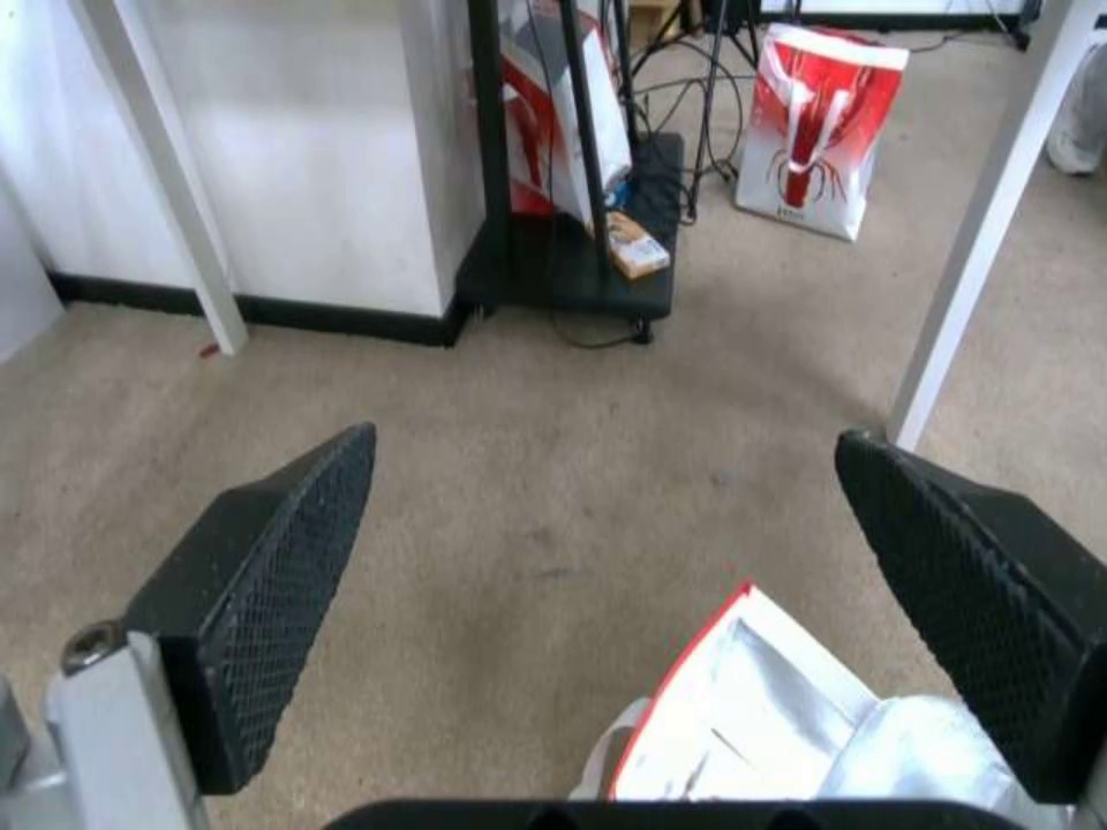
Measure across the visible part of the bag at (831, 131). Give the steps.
True span ≈ 25.4 cm
Endpoints: (753, 109), (876, 144)
Span in the image = √((876 - 753)² + (144 - 109)²) = 128 px
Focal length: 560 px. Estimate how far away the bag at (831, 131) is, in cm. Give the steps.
Distance = focal length · true span / span in the image = 560 · 25.4 / 128 = 111.1 cm
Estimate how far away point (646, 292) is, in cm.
100.2
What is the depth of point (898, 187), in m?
1.403
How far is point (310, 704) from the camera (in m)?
0.636
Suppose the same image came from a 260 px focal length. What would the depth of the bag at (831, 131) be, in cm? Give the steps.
Distance = focal length · true span / span in the image = 260 · 25.4 / 128 = 51.6 cm
